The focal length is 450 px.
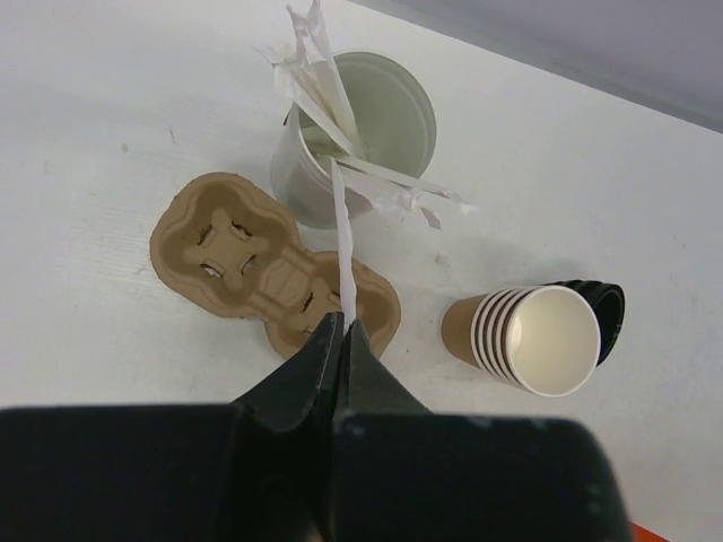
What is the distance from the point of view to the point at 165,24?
1.373 ft

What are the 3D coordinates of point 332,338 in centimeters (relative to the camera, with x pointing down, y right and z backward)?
(1.6, -0.7, -11.8)

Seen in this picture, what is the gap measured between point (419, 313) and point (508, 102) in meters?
0.278

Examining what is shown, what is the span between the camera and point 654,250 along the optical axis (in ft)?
1.905

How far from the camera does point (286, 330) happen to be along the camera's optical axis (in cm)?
38.9

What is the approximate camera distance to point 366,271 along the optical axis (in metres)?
0.392

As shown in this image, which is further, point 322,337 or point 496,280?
point 496,280

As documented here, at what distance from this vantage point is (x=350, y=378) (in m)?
0.090

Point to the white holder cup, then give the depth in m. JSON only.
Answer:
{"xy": [395, 107], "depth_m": 0.346}

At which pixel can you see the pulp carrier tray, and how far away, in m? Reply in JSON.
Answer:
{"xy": [271, 277], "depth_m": 0.371}

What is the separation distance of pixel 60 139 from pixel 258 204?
19.1 centimetres

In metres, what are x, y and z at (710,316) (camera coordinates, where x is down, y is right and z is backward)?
(0.056, 0.482, -0.603)

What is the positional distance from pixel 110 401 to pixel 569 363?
1.297 ft

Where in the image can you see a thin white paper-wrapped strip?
(342, 243)

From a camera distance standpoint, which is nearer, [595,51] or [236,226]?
[236,226]

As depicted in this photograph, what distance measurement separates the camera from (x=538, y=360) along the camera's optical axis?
384mm

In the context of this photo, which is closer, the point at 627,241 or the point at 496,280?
the point at 496,280

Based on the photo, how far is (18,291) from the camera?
37.1 centimetres

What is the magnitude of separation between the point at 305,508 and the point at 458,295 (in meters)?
0.443

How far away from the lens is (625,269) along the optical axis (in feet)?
1.850
